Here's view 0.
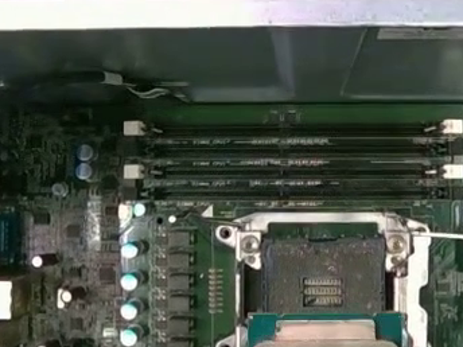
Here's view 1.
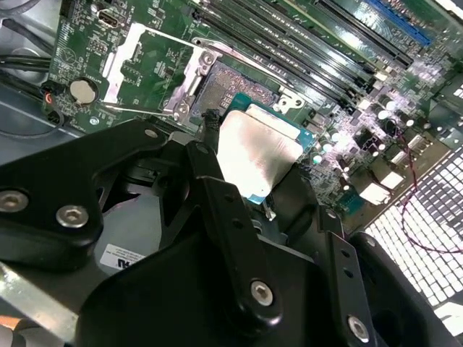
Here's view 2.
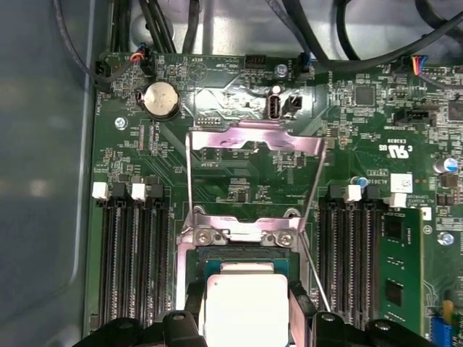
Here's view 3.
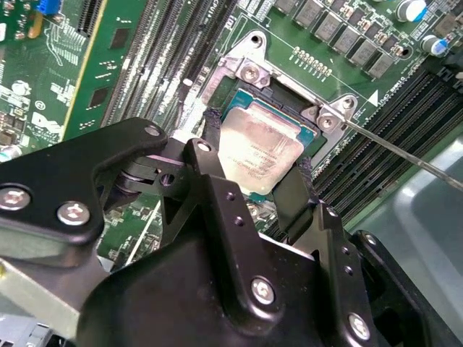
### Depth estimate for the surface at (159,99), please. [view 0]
The depth is 26.6cm.

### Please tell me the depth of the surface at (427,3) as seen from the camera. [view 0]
I'd estimate 10.8cm.

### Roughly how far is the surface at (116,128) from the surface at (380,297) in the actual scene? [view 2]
It's about 17.9cm.

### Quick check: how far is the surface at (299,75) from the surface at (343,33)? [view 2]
I'd say 4.7cm.

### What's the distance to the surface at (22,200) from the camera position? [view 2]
It's about 11.5cm away.

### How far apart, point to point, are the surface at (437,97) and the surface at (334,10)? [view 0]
Straight line: 15.3cm.

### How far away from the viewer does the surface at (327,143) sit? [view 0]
Its depth is about 25.5cm.

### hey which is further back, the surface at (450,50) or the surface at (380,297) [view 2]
The surface at (450,50) lies farther out.

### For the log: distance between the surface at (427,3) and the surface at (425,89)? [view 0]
Best guess: 13.0cm.

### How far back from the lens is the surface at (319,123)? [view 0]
Maybe 25.5cm.

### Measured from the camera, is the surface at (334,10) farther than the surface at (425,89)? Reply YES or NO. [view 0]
NO

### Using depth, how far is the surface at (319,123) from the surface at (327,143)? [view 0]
About 1.1cm.

